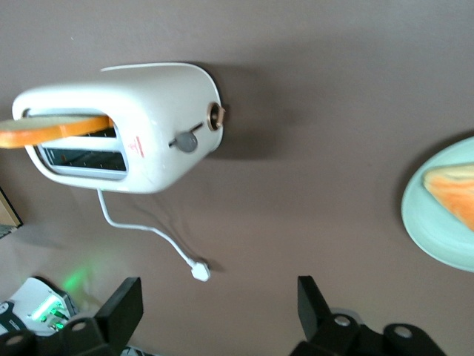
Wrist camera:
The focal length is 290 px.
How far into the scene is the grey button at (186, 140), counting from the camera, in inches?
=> 11.7 inches
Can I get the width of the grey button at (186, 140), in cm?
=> 2.4 centimeters
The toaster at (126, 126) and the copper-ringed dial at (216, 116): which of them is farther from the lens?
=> the copper-ringed dial
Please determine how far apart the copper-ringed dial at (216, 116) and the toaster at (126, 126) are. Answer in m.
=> 0.132 meters
